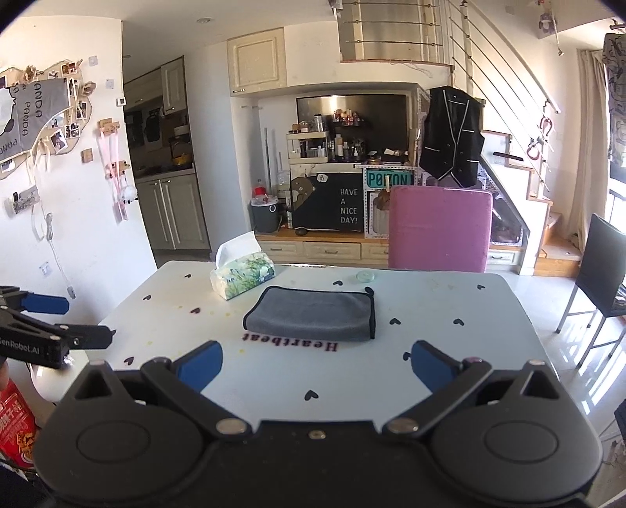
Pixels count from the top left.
Euclidean the spot at 320,237–the spot at 186,471 (feet): 8
the spot at 453,212 distance to camera (feet): 6
the spot at 283,271 camera depth (feet): 3
greater camera distance (the spot at 320,237, the spot at 378,308): spot at 320,237
less depth (the spot at 186,471 vs the spot at 511,121): spot at 186,471
straight-line distance the spot at 511,121 to the spot at 453,212 (feet): 3
